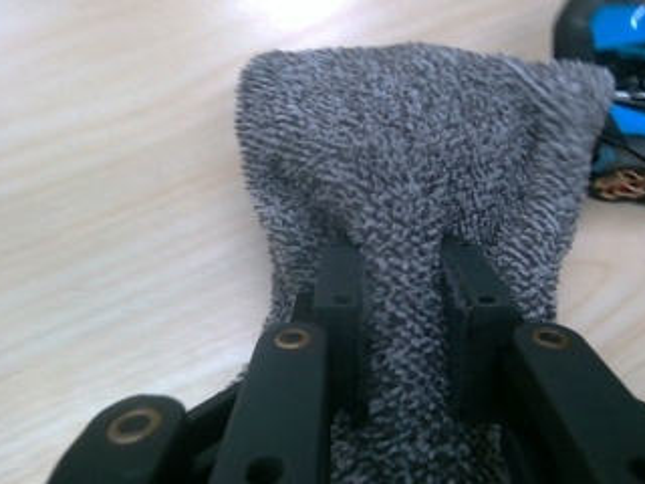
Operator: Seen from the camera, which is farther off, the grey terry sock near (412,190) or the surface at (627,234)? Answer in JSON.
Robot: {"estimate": "surface at (627,234)"}
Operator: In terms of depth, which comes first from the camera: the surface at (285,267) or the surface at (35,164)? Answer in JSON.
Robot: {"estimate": "surface at (285,267)"}
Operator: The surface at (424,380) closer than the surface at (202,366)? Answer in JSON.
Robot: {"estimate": true}
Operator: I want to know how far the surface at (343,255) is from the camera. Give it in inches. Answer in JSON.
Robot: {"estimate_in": 3.3}
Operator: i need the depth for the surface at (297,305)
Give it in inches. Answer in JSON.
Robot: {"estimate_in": 3.3}
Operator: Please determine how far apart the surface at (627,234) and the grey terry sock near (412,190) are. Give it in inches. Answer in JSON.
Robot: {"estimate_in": 3.8}
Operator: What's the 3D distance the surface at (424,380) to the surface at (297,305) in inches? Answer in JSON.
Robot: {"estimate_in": 1.1}
